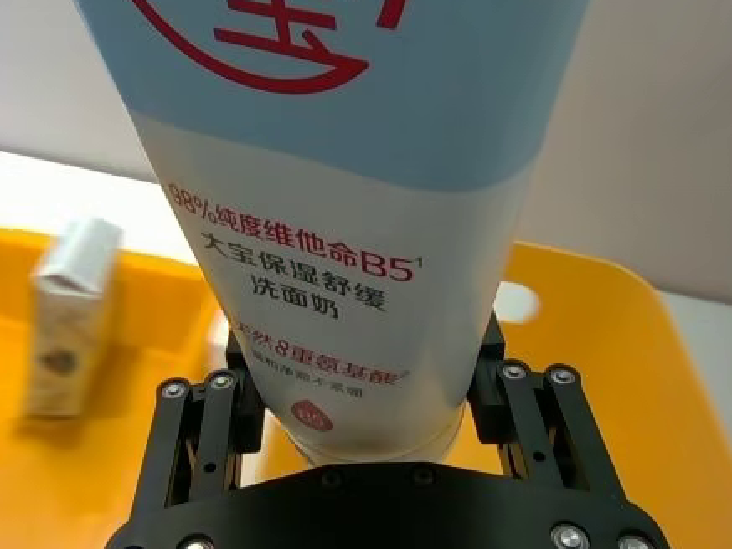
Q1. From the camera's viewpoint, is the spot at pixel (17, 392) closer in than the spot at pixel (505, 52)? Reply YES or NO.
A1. NO.

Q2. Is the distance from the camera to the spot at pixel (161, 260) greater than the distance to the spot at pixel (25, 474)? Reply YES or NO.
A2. YES.

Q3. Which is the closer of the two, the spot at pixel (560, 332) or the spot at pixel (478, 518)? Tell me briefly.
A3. Should be the spot at pixel (478, 518).

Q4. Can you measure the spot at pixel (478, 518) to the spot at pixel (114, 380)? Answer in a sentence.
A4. It comes to 34.7 cm.

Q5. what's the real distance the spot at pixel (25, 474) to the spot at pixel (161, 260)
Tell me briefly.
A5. Just about 14.0 cm.

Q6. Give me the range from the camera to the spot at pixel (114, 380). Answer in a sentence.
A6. I'd estimate 41.1 cm.

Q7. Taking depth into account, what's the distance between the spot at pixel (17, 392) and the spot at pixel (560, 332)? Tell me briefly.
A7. Around 34.0 cm, point to point.

